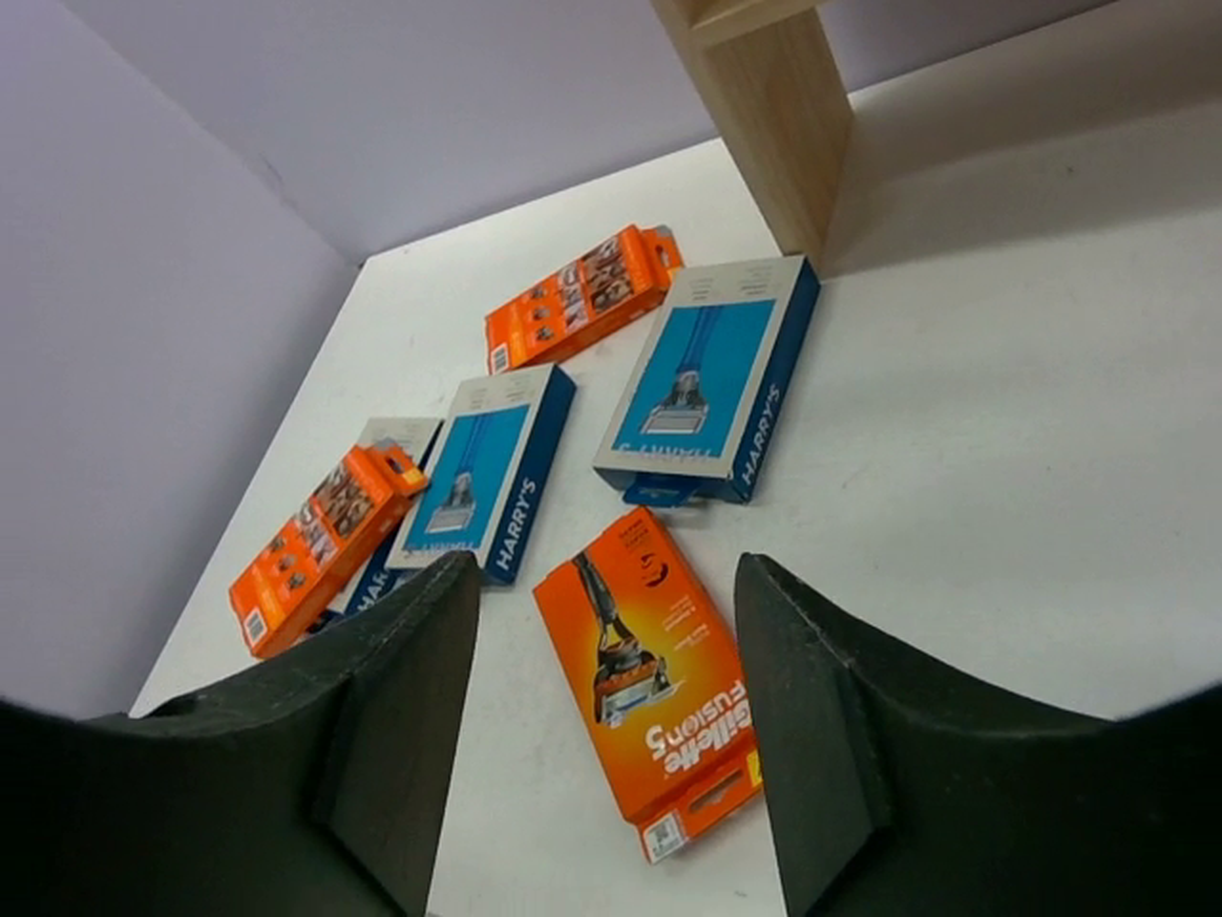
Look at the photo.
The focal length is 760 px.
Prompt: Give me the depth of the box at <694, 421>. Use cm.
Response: 51.3

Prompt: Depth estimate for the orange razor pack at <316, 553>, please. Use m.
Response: 0.624

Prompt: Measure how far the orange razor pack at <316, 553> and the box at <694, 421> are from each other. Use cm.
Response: 33.7

